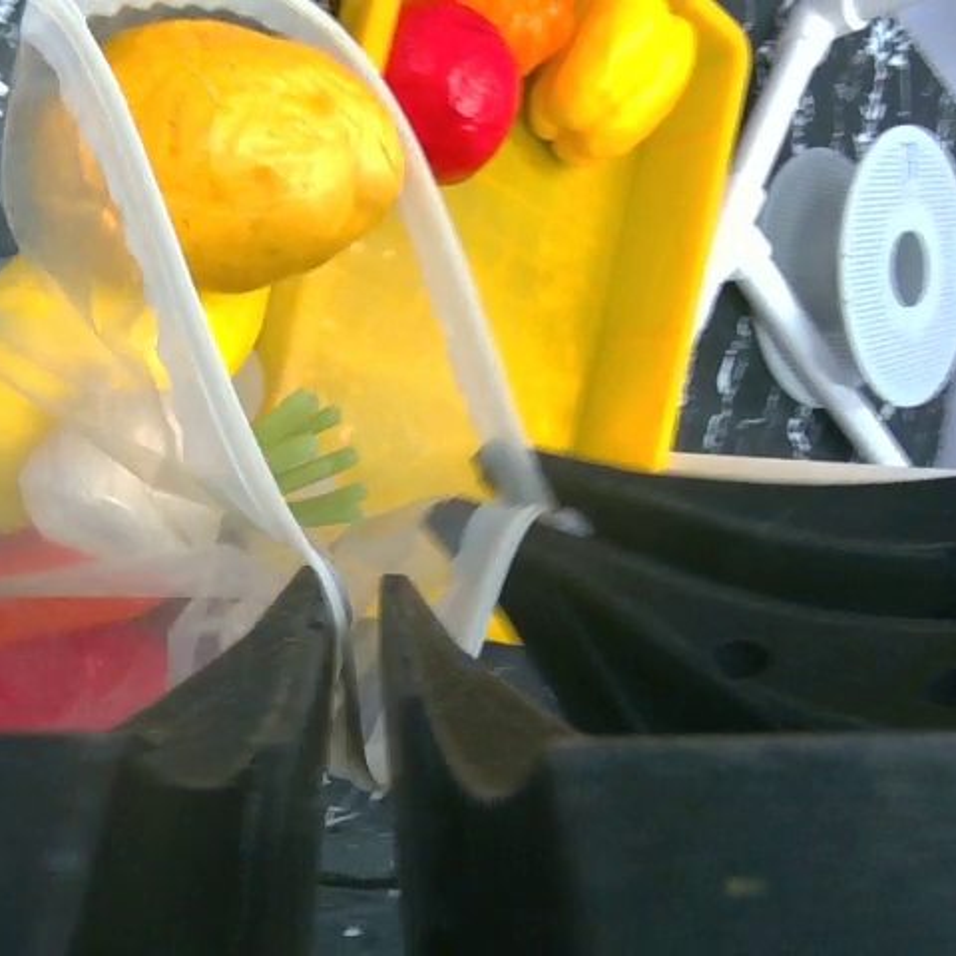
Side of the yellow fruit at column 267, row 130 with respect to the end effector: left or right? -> left
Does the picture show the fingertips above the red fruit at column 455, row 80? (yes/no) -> no
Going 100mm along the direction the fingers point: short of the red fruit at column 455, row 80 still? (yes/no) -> yes
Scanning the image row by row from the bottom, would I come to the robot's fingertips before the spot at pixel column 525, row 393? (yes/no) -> yes
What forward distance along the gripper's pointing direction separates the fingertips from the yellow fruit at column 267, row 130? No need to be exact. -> approx. 97mm
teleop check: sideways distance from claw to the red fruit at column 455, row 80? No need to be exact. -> right by 40mm
